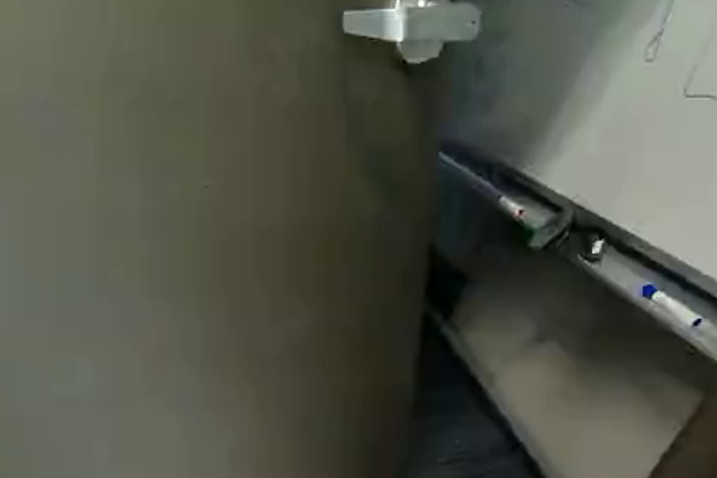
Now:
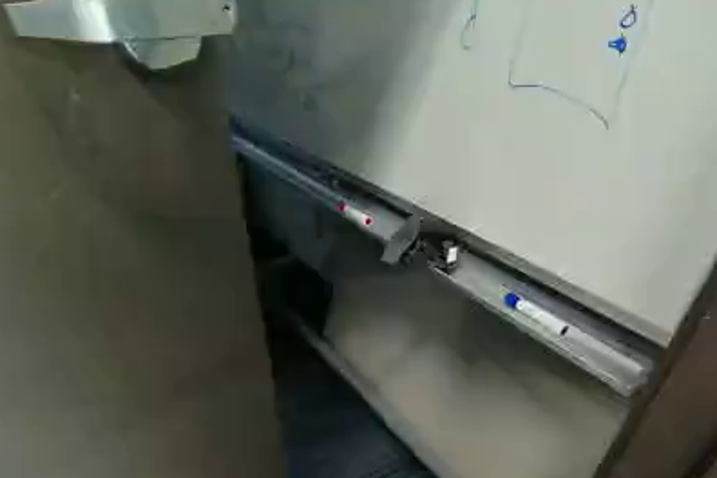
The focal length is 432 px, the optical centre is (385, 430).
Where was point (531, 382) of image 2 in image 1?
[652, 384]
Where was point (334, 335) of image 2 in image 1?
[462, 325]
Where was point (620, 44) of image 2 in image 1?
out of view
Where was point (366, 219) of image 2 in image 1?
[519, 210]
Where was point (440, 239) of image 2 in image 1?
[587, 232]
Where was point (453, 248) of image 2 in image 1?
[599, 241]
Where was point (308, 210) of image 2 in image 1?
[458, 207]
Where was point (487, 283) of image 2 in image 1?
[627, 274]
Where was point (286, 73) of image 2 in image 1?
[472, 78]
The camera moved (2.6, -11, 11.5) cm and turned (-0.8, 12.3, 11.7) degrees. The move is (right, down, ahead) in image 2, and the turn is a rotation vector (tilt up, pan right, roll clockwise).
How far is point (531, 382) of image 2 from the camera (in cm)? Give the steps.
Same point in image 1: (652, 384)
Lens distortion: small
Without the rotation = (652, 384) rotated by (0.8, -12.3, -11.7) degrees = (525, 343)
Disparity in y = 343 - 382 = -39 px
Pixels from centre = 343 - 430 = -87 px
Depth = (focal length * move down - pixels from centre * move ahead) / disparity = (432 * (-11) - (-87) * 11.5) / (-39) = (-4752 - (-1000.5)) / (-39) = -3751.5 / (-39) = 96.2 cm
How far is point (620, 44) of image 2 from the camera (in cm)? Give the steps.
Same point in image 1: out of view, so can't triangulate
Estimated depth ≈ 45.1 cm
